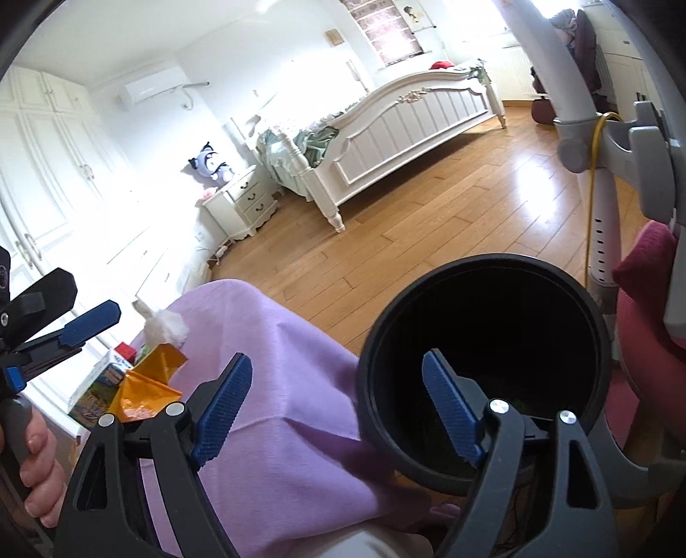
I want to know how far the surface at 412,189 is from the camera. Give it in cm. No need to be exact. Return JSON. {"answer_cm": 156}
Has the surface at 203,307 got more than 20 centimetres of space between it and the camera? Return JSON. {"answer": true}
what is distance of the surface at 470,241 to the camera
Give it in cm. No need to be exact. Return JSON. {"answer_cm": 97}
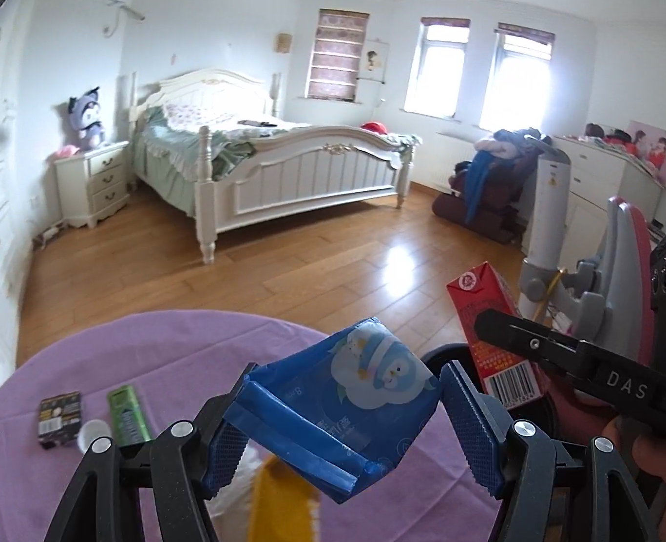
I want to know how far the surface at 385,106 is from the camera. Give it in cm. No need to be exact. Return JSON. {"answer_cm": 354}
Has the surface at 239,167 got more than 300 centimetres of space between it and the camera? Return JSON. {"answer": false}
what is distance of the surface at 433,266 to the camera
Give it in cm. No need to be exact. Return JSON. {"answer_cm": 177}
